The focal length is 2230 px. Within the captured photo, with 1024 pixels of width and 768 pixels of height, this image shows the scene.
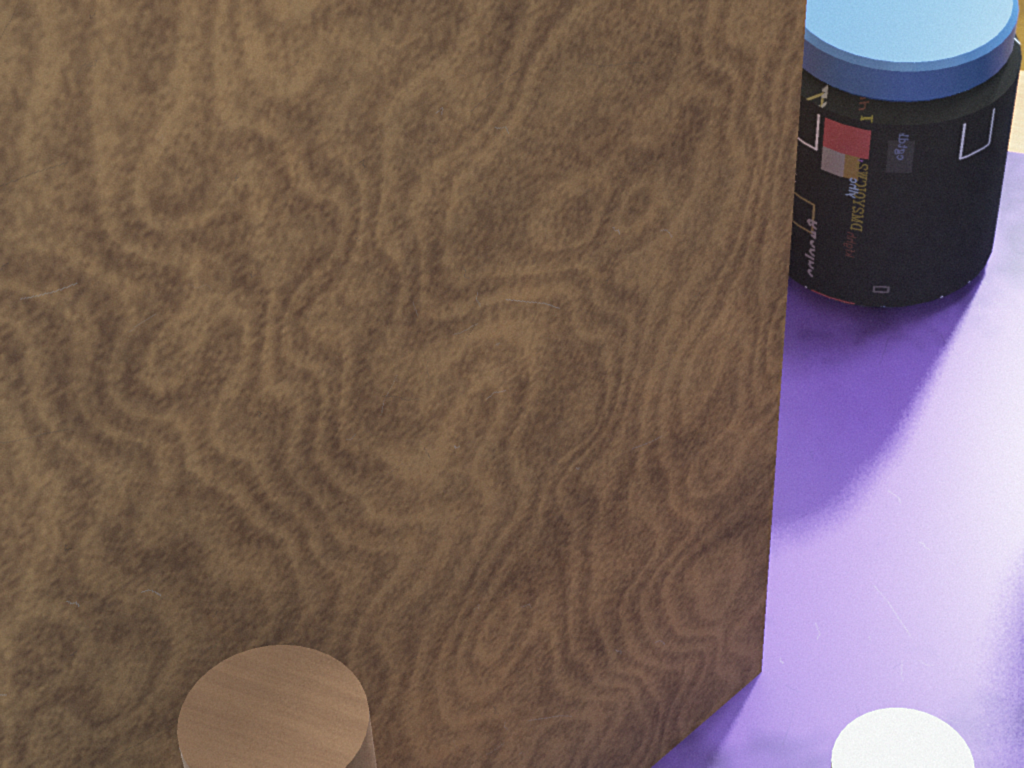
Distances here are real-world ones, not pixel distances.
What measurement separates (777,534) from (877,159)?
12.2 centimetres

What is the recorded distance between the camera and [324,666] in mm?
355

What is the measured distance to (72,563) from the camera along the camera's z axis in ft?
1.30

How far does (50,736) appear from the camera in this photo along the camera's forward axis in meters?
0.42

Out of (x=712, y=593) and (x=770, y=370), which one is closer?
(x=770, y=370)

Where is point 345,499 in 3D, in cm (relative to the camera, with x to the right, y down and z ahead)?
(-3.3, 2.3, 44.7)

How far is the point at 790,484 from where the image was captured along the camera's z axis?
692 mm

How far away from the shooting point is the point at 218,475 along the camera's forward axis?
0.41 metres

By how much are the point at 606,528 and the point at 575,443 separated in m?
0.04

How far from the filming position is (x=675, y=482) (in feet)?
1.79

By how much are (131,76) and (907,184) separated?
40.0 centimetres

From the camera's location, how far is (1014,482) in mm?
689

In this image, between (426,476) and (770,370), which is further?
(770,370)

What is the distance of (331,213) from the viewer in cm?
39.9

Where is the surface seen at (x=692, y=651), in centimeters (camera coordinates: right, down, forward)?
(4.9, 7.2, 60.0)

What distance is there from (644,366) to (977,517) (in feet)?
0.69

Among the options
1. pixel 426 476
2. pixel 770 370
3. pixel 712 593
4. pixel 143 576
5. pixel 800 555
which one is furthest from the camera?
pixel 800 555

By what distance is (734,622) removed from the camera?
0.61 meters

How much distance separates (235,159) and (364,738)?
100 mm

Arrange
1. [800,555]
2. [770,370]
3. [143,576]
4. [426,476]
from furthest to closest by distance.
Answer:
[800,555], [770,370], [426,476], [143,576]

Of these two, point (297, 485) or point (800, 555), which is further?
point (800, 555)

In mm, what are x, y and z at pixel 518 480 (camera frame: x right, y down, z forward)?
(1, 21, 491)
